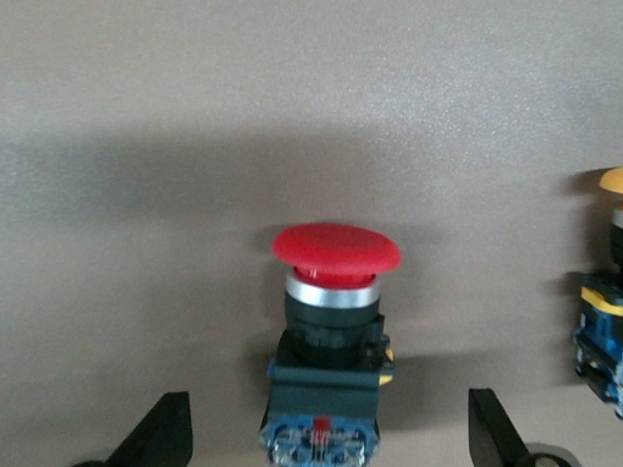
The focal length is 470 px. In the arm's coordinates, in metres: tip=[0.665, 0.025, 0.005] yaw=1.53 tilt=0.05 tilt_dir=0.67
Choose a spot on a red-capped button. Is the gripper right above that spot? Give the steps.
Red-capped button: at (329, 254)
Where the gripper would land: (329, 399)
Offset right in the picture ≈ 0.002 m
Offset up in the picture ≈ 0.056 m
Picture right, in the arm's axes = (cos(yaw), sin(yaw)) = (cos(1.53), sin(1.53)) = (0.041, 0.999)
Picture up, in the arm's axes = (-sin(yaw), cos(yaw)) = (-0.999, 0.041)
Move = offset right * picture right + offset up * picture up = 0.002 * (0.041, 0.999) + 0.056 * (-0.999, 0.041) = (-0.056, 0.004) m
New position = tip + move = (0.665, 0.025) + (-0.056, 0.004) = (0.609, 0.029) m
Distance to move = sqrt((-0.056)^2 + 0.004^2) = 0.056 m
Lined up (within 0.02 m)? 0.056 >= 0.02, so no
